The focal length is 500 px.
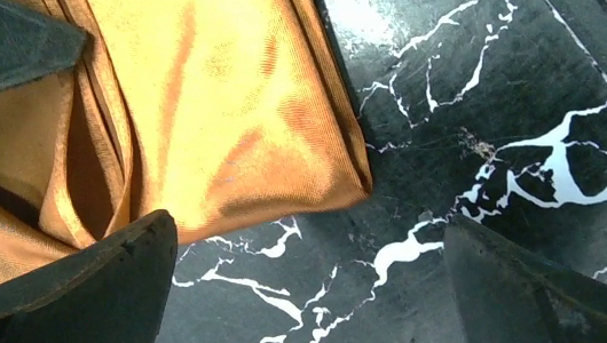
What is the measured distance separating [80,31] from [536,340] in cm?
16.0

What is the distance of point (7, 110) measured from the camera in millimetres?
188

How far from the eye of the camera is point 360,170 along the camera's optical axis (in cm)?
15.3

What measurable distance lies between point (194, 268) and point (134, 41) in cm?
8.8

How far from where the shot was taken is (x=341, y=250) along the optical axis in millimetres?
168

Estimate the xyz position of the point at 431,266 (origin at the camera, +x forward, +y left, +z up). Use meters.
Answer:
(0.158, -0.041, -0.031)

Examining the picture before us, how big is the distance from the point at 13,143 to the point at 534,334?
0.612 feet

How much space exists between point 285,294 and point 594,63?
124 mm

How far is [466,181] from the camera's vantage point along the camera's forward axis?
145 millimetres

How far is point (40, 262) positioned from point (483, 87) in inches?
6.58

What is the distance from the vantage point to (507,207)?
14.3 cm

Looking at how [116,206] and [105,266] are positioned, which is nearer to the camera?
[105,266]

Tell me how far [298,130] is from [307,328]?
0.08 metres

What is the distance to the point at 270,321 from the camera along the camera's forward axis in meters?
0.19

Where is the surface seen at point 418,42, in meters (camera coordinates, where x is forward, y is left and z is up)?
(0.138, -0.033, 0.036)

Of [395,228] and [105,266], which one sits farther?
[395,228]

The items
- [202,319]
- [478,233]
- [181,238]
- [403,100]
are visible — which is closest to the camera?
[478,233]

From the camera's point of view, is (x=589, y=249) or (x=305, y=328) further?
(x=305, y=328)

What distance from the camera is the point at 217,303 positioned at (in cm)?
19.7

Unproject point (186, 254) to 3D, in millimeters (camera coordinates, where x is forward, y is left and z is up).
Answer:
(195, 46, -32)

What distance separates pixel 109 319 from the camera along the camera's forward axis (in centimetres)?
10.3

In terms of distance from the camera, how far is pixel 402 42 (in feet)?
0.46

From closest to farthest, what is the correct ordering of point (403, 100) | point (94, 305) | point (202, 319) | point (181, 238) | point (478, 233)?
point (94, 305)
point (478, 233)
point (403, 100)
point (181, 238)
point (202, 319)
